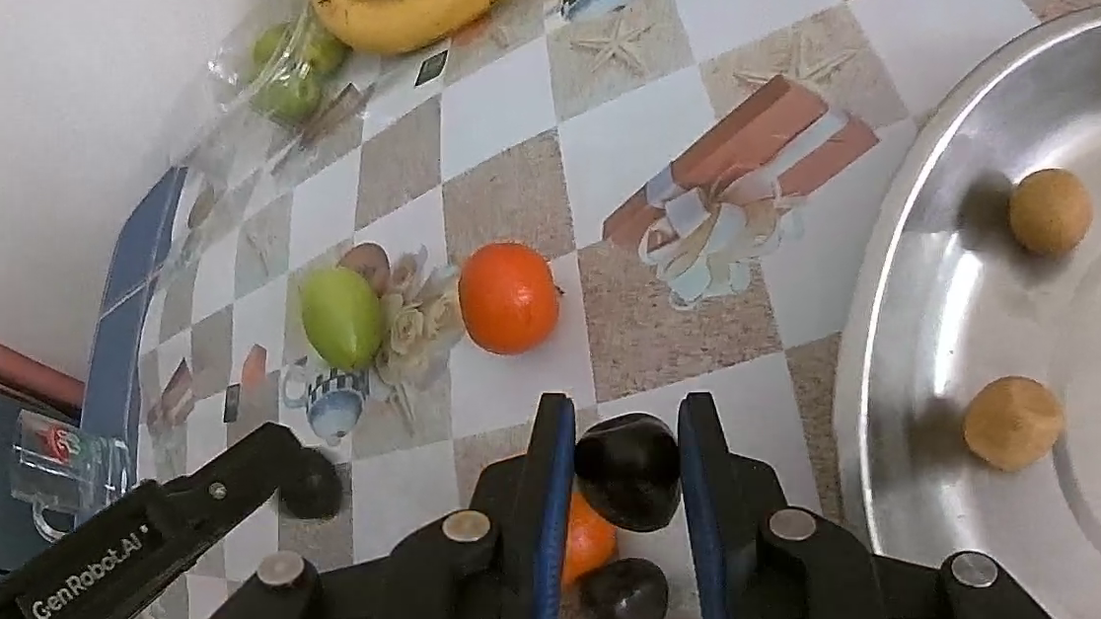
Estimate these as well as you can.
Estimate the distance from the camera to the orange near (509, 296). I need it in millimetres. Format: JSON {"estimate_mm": 199}
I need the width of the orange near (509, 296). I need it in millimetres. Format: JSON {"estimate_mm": 35}
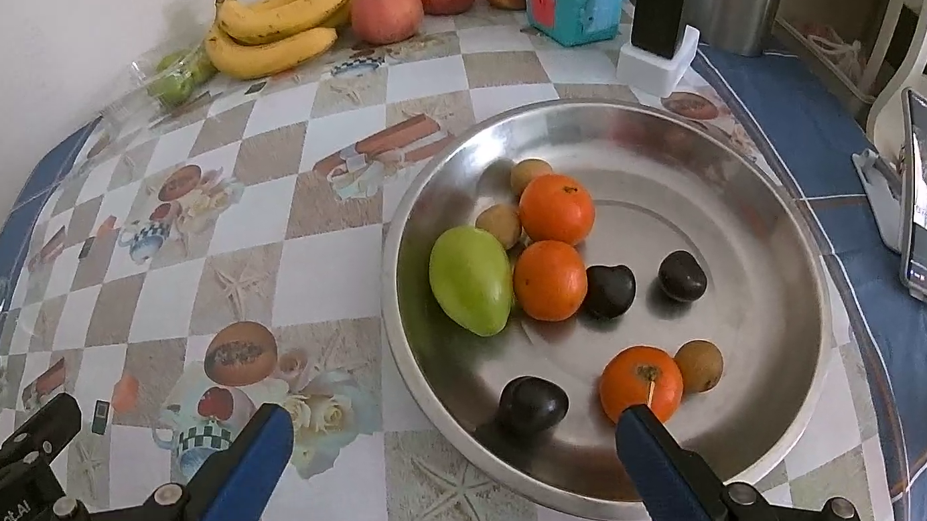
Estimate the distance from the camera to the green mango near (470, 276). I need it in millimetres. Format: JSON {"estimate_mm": 180}
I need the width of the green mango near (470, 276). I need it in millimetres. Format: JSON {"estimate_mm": 37}
